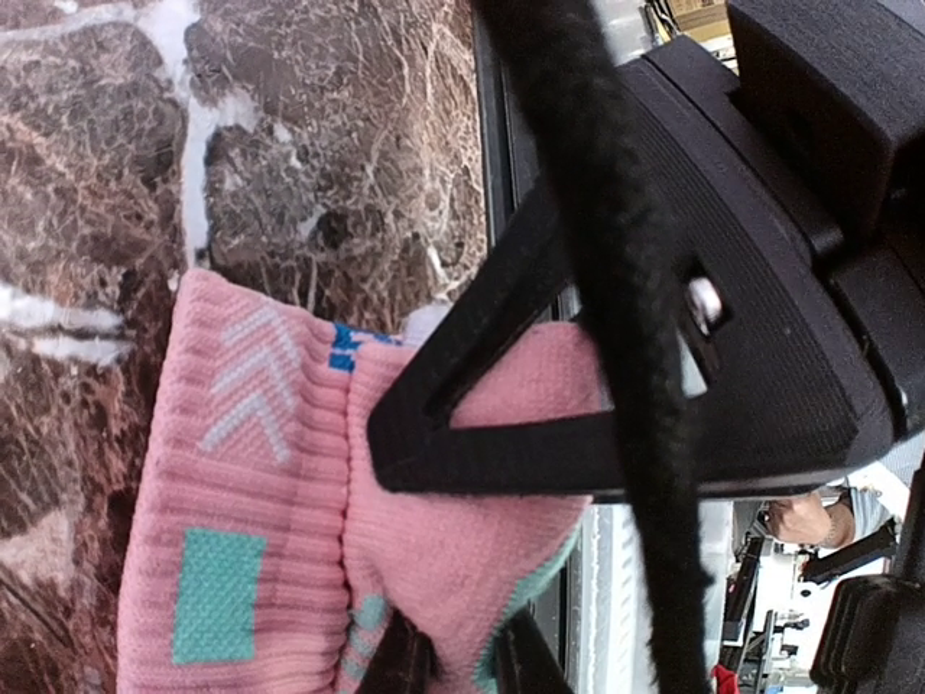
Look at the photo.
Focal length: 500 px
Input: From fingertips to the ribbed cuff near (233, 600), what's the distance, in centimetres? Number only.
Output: 4.5
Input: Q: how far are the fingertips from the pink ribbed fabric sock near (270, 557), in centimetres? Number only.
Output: 3.9
